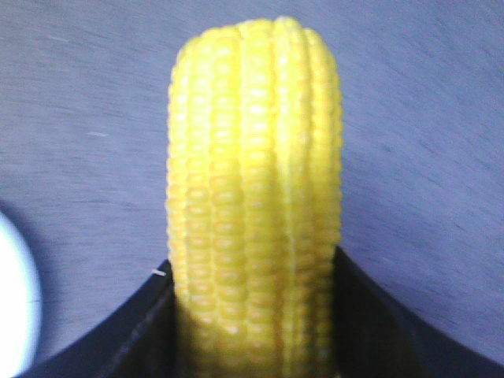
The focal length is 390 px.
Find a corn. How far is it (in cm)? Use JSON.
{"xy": [256, 181], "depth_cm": 9.3}
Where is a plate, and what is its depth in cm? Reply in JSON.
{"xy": [16, 308], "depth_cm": 25.6}
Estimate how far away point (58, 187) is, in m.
0.293
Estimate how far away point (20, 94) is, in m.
0.317
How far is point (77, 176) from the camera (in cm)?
29.7
